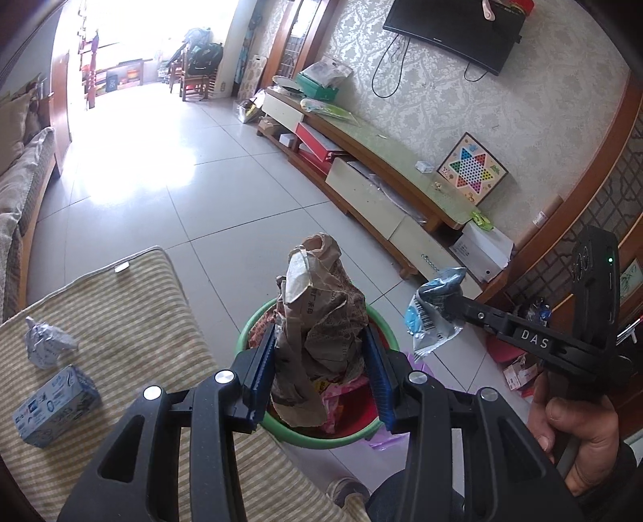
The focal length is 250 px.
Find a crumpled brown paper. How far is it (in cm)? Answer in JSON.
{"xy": [322, 321], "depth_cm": 9.9}
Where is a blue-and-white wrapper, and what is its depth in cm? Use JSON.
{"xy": [432, 321], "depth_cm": 19.4}
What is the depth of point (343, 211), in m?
1.31
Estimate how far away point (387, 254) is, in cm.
122.0
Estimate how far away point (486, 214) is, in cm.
107.1
